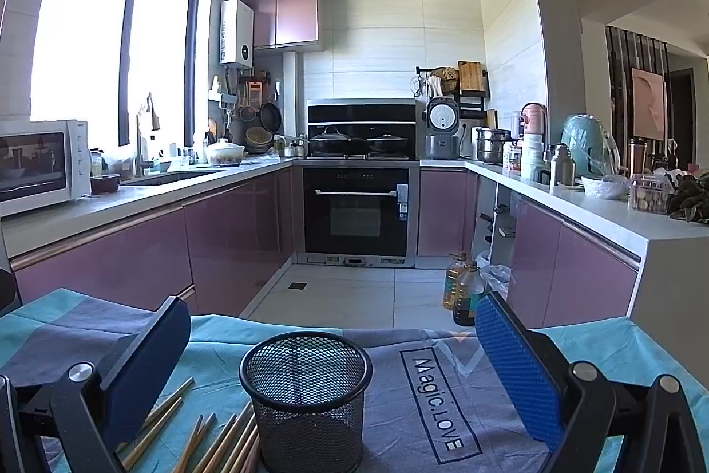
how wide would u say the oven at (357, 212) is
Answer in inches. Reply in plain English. The estimated width of the oven at (357, 212) is 31.5 in.
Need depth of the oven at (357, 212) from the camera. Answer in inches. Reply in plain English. The picture puts the oven at (357, 212) at a depth of 98.0 in.
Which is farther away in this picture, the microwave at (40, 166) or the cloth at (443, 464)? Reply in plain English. Comparing the microwave at (40, 166) with the cloth at (443, 464), the object at greater depth is the microwave.
